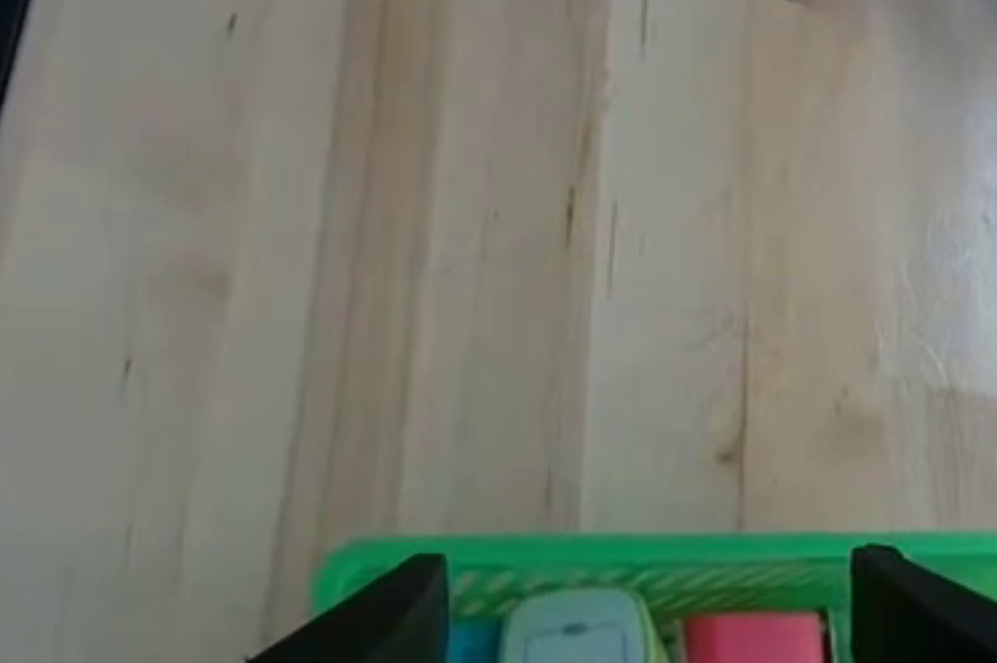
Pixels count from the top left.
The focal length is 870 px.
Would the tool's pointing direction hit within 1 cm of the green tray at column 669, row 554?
nope
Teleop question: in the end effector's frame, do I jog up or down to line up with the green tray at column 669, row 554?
down
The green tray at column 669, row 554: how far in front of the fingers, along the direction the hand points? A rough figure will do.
around 5 cm
